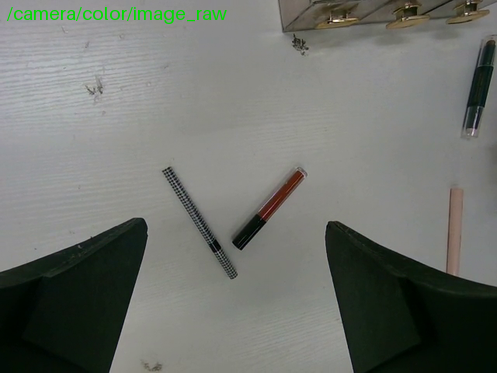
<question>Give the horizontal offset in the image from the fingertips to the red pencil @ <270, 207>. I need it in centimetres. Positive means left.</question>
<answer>-3.0</answer>
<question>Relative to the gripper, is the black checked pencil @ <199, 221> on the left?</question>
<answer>yes</answer>
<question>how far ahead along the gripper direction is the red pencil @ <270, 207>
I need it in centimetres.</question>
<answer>10.0</answer>
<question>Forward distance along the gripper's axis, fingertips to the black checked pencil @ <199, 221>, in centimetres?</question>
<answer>8.1</answer>
